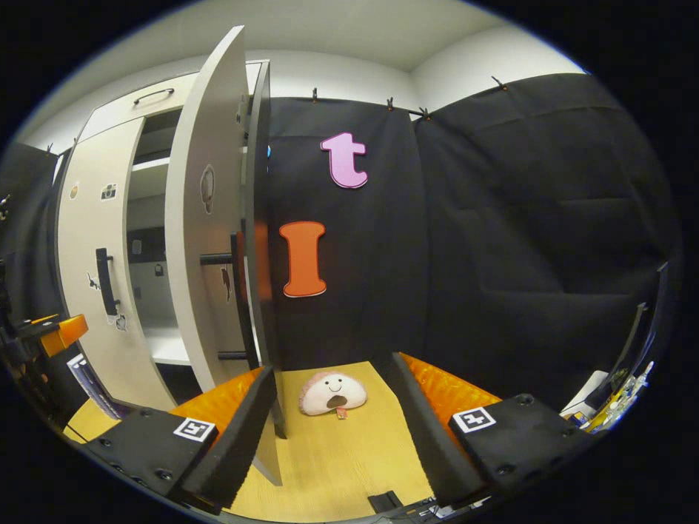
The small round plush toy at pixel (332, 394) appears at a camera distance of 37.5 cm.
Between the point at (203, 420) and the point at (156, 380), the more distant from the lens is the point at (156, 380).
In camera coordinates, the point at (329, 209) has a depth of 59.3 cm.
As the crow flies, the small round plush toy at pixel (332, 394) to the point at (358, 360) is 28.3 cm.
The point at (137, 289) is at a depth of 31.2 cm.
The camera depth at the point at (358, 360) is 64.7 cm.
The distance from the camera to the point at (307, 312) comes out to 58.2 cm.
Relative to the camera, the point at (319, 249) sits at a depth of 58.8 cm.
